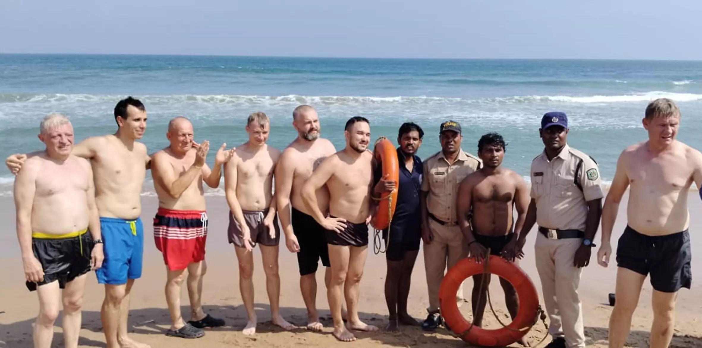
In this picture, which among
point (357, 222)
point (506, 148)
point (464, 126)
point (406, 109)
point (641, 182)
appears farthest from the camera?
point (406, 109)

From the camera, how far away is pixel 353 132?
5.26m

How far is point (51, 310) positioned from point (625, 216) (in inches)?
304

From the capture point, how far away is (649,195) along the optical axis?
176 inches

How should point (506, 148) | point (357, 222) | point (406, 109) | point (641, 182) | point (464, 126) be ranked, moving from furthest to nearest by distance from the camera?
point (406, 109) → point (464, 126) → point (506, 148) → point (357, 222) → point (641, 182)

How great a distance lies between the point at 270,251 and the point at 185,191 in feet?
2.99

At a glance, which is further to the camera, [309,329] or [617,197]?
[309,329]

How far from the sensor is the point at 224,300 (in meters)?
6.52

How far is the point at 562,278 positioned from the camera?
4.91 metres

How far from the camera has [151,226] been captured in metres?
8.85

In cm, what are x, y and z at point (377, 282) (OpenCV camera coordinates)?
(30, 120, 694)

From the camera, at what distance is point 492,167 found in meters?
5.23

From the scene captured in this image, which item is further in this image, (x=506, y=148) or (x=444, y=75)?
(x=444, y=75)

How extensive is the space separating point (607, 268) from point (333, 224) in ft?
12.3

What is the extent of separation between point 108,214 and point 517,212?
3.29 metres

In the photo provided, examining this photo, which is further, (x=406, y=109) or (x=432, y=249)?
(x=406, y=109)

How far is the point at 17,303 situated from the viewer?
20.3ft

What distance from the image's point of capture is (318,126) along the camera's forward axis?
5.56 m

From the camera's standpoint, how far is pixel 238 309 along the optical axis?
6.28 meters

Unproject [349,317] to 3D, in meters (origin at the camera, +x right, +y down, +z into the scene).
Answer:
(-0.01, 1.30, 5.68)

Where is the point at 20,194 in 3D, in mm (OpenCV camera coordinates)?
(-2200, 136, 4188)

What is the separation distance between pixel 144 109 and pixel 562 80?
3938 cm

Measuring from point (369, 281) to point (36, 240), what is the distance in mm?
3637
